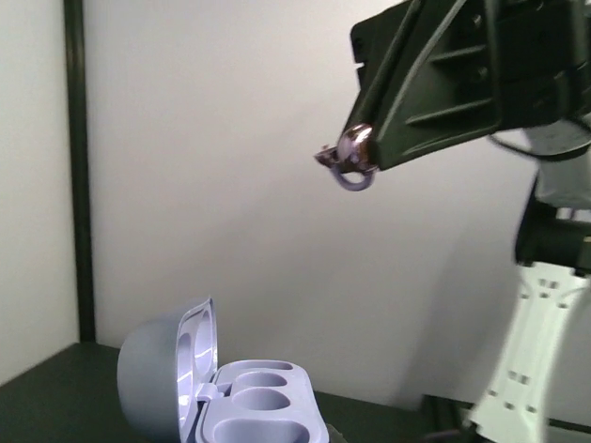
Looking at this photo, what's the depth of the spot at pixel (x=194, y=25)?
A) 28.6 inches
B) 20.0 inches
A)
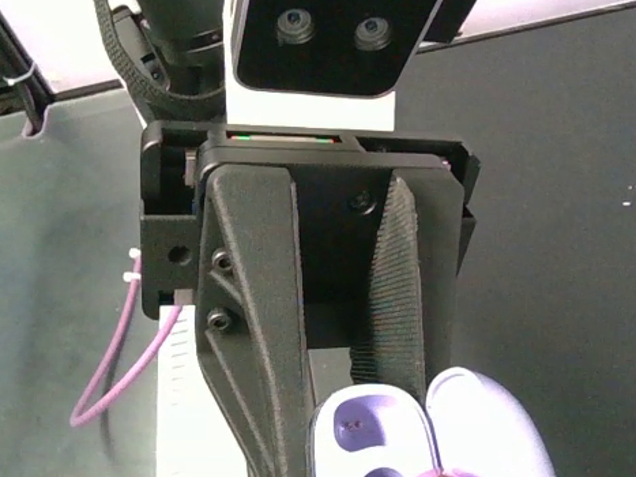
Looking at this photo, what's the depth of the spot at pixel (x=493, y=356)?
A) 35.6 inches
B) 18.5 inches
B)
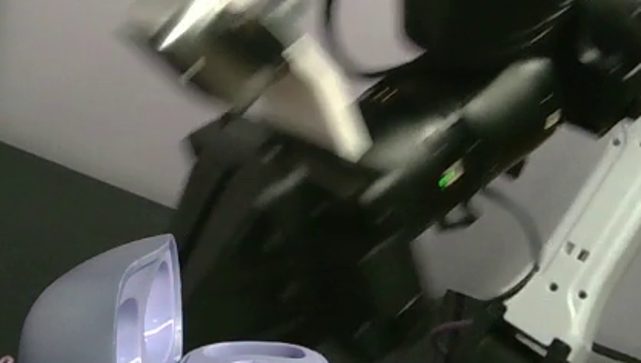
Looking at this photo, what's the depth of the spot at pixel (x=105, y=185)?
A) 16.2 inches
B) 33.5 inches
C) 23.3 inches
B)
